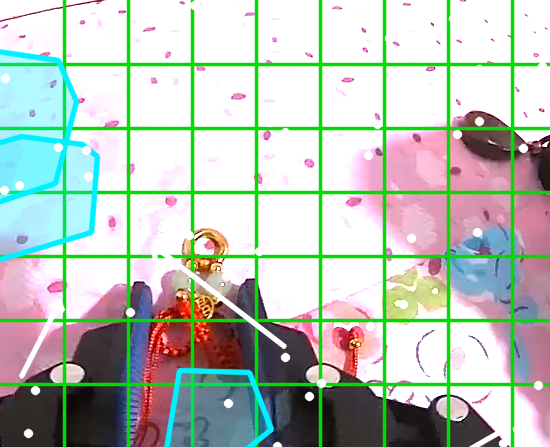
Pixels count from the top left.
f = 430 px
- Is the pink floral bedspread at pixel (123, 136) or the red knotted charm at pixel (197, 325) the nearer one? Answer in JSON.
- {"answer": "red knotted charm"}
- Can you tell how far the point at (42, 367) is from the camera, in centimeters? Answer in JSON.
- {"answer_cm": 10.7}
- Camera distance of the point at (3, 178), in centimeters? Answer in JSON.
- {"answer_cm": 13.3}
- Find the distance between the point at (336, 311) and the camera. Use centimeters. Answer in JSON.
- {"answer_cm": 13.1}
